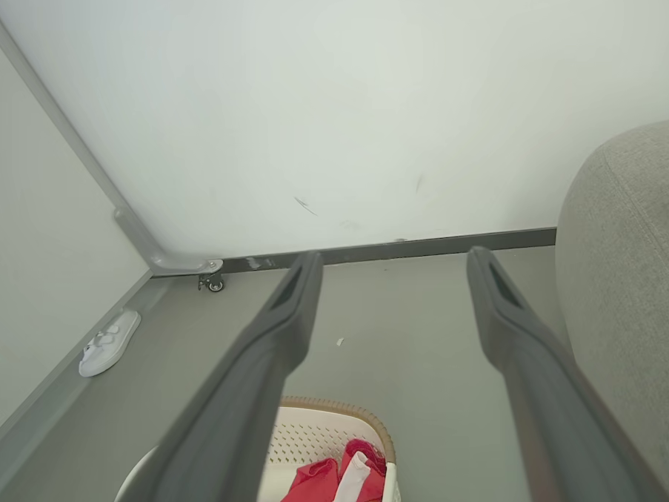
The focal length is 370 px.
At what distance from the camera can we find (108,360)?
0.841 metres

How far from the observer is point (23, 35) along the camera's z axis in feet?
2.309

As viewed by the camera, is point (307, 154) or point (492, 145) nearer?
point (492, 145)

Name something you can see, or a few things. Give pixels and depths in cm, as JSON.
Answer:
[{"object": "slipper", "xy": [108, 343], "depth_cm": 85.7}]

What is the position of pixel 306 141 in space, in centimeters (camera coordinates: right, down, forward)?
(-5.2, -20.6, 69.8)

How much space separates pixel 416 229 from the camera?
0.766m

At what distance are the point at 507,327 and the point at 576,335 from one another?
381 millimetres

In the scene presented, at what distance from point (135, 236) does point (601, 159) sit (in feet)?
3.106

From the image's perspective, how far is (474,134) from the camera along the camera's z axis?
60.4 cm

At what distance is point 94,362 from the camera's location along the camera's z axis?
2.731 ft

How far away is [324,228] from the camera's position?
82.6cm

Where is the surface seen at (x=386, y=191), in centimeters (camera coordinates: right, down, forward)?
(10.3, -11.7, 72.5)

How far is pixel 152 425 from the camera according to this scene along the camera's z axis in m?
0.685

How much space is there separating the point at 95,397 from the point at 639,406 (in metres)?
0.914

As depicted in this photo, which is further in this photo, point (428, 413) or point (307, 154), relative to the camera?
point (307, 154)

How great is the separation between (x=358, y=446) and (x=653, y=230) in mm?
374

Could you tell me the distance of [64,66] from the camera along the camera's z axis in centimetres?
72.4

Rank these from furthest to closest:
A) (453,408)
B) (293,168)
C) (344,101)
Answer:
(293,168), (344,101), (453,408)
